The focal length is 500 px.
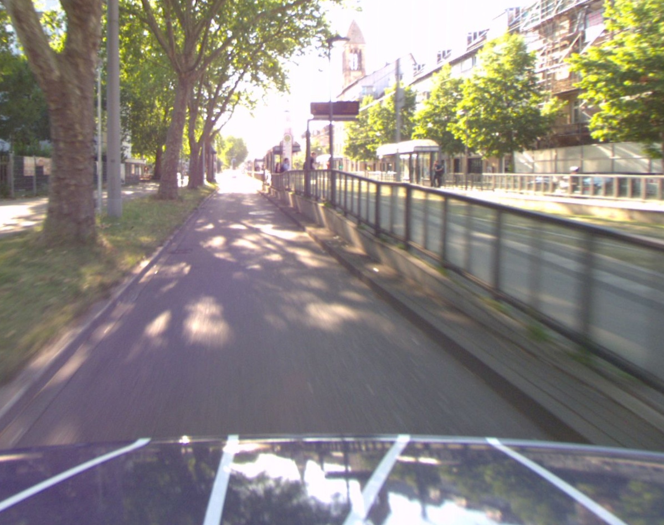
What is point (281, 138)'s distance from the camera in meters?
27.6

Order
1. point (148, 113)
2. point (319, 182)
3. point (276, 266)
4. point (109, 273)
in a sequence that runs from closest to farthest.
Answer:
point (109, 273) → point (276, 266) → point (319, 182) → point (148, 113)

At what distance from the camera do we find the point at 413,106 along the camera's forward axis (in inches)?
2790

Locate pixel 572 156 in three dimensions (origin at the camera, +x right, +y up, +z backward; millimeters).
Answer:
(17680, 8400, -42191)

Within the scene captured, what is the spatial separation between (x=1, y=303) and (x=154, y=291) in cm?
220

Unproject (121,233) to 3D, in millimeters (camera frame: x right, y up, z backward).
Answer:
(-5367, 694, -11968)

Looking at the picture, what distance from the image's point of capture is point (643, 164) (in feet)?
118

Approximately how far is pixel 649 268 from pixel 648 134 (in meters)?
26.5

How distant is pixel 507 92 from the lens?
4474 centimetres

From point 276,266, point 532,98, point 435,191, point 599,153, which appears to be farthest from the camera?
point 532,98

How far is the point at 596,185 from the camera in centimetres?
2418

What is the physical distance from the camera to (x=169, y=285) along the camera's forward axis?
766 cm

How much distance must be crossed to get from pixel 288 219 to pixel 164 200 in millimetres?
6235

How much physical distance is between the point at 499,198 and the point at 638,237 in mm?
10230

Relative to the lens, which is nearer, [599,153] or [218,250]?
[218,250]

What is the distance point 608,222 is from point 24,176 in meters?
25.9

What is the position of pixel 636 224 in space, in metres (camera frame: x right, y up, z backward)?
(7.96, 1.19, -15.64)

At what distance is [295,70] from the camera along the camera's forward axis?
46.3 metres

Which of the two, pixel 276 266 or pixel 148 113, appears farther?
pixel 148 113

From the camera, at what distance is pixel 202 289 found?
7.45 meters

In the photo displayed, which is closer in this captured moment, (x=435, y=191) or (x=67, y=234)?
(x=67, y=234)

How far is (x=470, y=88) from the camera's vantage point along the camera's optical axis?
1821 inches

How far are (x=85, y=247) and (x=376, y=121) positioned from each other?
231 feet
